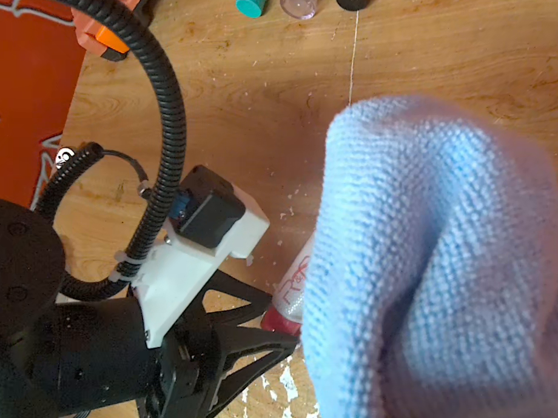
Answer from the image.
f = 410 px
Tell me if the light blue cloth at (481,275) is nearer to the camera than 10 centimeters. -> yes
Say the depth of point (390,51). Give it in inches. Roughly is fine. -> 13 inches
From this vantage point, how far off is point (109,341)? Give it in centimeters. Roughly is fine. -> 25 centimeters
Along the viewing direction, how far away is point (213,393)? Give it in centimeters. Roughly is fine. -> 27 centimeters
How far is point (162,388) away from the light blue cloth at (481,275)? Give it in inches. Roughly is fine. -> 9 inches
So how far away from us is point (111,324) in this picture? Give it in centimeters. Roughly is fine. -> 25 centimeters
